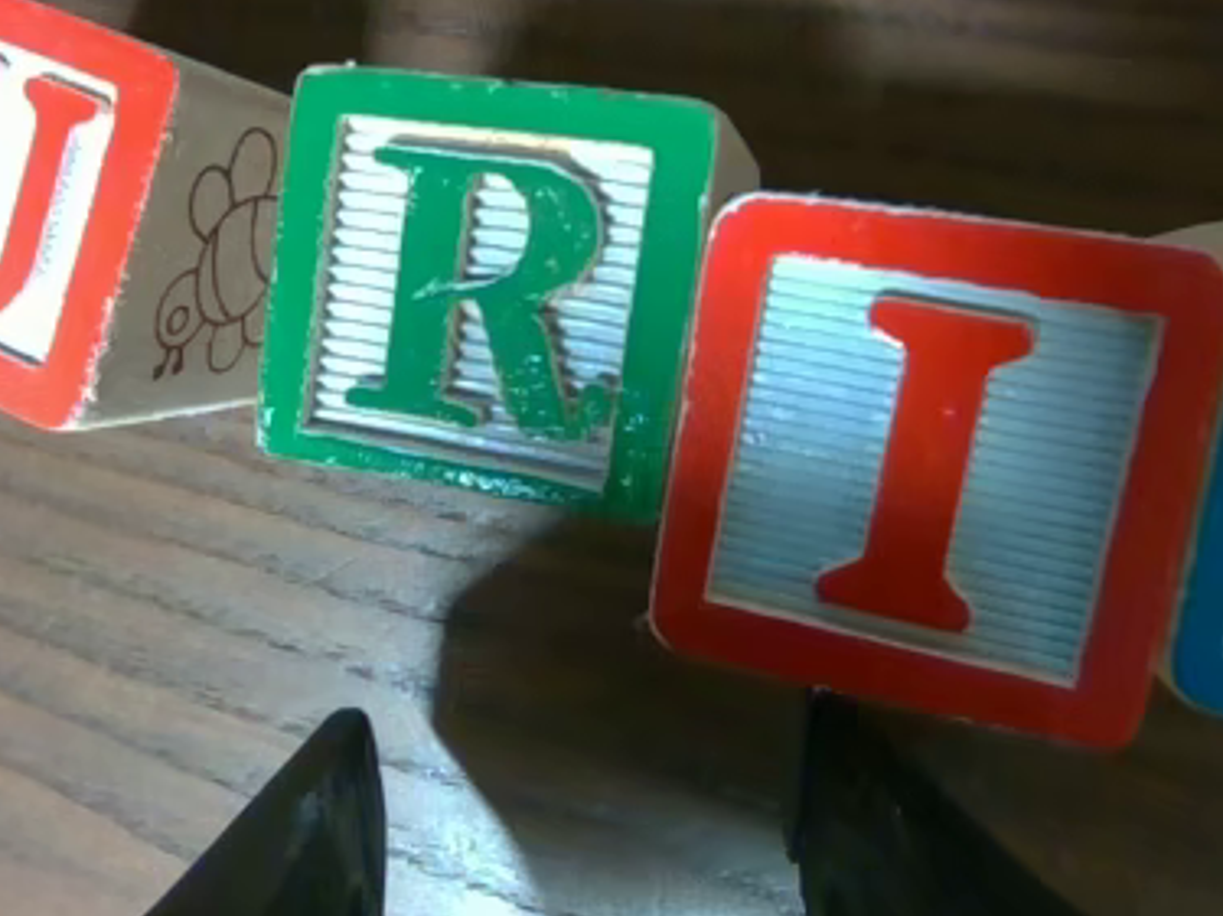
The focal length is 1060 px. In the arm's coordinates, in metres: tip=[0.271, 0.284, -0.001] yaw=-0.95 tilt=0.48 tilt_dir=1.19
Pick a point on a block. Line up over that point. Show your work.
Block: at (957, 366)
Spot straight below the gripper: (585, 760)
Offset right in the picture ≈ 0.032 m
Offset up in the picture ≈ 0.039 m
Picture right, in the arm's axes = (cos(yaw), sin(yaw)) = (cos(-0.95), sin(-0.95)) = (0.582, -0.813)
Picture up, in the arm's axes = (-sin(yaw), cos(yaw)) = (0.813, 0.582)
Move = offset right × picture right + offset up × picture up = 0.032 × (0.582, -0.813) + 0.039 × (0.813, 0.582) = (0.050, -0.003) m
Goal = tip + move = (0.271, 0.284) + (0.050, -0.003) = (0.321, 0.281) m
Distance to move = √(0.050² + (-0.003)²) = 0.050 m
Lined up before the move (within 0.02 m)? 0.050 ≥ 0.02, so no
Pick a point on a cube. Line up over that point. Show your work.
Cube: at (37, 236)
Spot straight below the gripper: (585, 760)
Offset right in the picture ≈ -0.034 m
Offset up in the picture ≈ 0.047 m
Picture right, in the arm's axes = (cos(yaw), sin(yaw)) = (cos(-0.95), sin(-0.95)) = (0.582, -0.813)
Picture up, in the arm's axes = (-sin(yaw), cos(yaw)) = (0.813, 0.582)
Move = offset right × picture right + offset up × picture up = -0.034 × (0.582, -0.813) + 0.047 × (0.813, 0.582) = (0.018, 0.055) m
Goal = tip + move = (0.271, 0.284) + (0.018, 0.055) = (0.289, 0.339) m
Distance to move = √(0.018² + 0.055²) = 0.058 m
Lined up before the move (within 0.02 m)? 0.058 ≥ 0.02, so no
